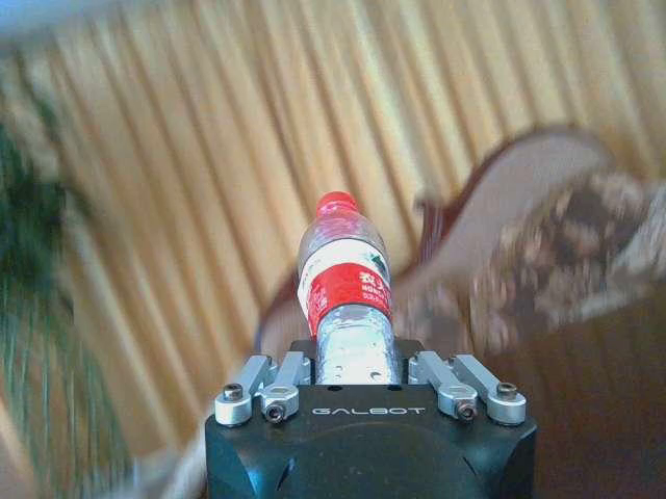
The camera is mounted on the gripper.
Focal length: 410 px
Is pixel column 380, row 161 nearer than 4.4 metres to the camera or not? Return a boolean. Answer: True
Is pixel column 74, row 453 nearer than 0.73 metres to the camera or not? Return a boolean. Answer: False
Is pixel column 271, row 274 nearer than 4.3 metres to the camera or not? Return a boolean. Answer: True
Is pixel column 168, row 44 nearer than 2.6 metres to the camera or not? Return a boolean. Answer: True
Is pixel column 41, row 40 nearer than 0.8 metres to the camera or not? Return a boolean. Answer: False
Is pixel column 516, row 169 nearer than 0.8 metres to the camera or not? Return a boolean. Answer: False
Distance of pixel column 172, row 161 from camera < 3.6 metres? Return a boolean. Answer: True
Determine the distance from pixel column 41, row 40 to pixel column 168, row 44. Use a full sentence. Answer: A string stretched from pixel column 41, row 40 to pixel column 168, row 44 would measure 0.62 metres.
